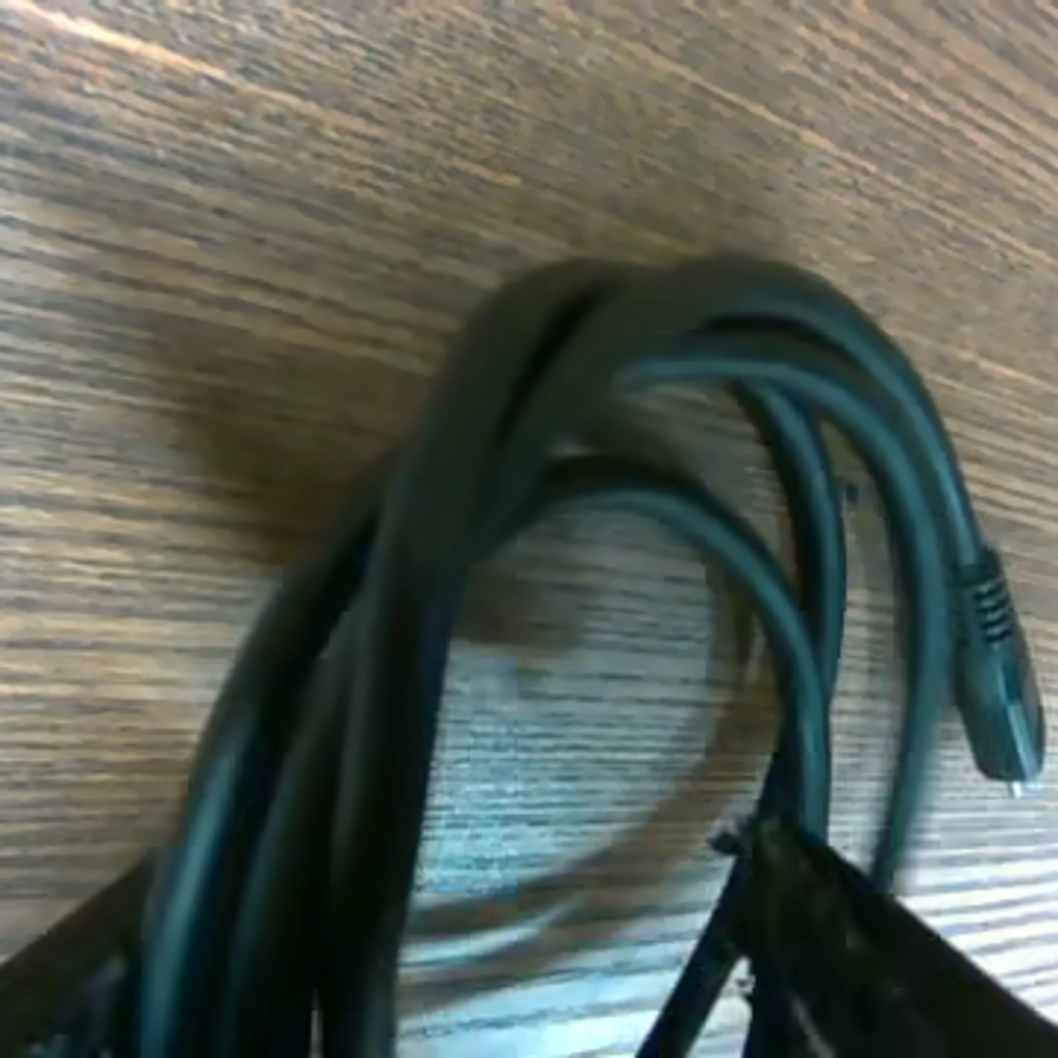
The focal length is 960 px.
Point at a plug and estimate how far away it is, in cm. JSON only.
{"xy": [997, 689], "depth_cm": 13.8}
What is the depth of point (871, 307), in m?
0.11
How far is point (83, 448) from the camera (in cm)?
7.8
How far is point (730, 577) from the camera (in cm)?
11.5
